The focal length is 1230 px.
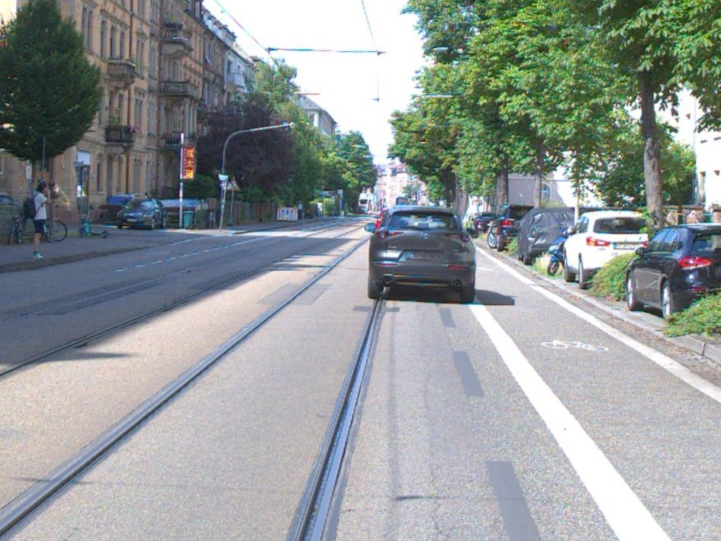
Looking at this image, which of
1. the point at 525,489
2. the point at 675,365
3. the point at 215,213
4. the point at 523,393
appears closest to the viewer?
the point at 525,489

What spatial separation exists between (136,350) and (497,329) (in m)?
5.26

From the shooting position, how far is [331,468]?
7.25 meters

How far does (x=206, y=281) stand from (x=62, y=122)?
26245 mm

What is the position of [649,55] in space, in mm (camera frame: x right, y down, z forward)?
(5208, -3695, 22034)

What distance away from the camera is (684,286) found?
1755 cm

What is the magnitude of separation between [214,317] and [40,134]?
3308 centimetres

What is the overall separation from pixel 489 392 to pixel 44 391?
3.57 m

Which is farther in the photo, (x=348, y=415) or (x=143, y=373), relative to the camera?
(x=143, y=373)

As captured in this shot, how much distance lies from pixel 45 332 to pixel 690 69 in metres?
11.9

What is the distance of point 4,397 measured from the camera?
31.0ft

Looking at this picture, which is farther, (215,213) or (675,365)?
(215,213)

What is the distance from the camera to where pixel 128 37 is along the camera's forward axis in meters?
75.6

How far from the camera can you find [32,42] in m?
48.1

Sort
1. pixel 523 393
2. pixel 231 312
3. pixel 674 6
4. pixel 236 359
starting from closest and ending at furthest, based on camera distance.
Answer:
1. pixel 523 393
2. pixel 236 359
3. pixel 231 312
4. pixel 674 6

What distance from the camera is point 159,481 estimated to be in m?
6.75

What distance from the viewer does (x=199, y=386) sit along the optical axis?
1025 cm

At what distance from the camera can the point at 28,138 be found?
4699cm

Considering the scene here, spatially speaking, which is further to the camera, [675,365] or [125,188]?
[125,188]

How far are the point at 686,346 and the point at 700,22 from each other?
7.70m

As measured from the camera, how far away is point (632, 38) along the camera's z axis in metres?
22.0

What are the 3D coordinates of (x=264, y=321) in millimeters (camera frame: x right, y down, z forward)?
(-1247, 625, 15983)

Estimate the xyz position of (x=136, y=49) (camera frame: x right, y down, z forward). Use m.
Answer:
(-14.20, -13.32, 77.46)
